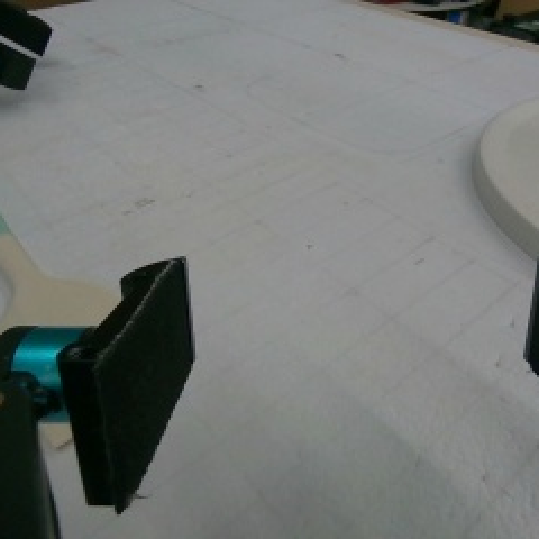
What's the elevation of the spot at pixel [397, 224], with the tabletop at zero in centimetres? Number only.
0.0

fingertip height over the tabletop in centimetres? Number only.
4.6

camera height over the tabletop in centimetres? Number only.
12.4

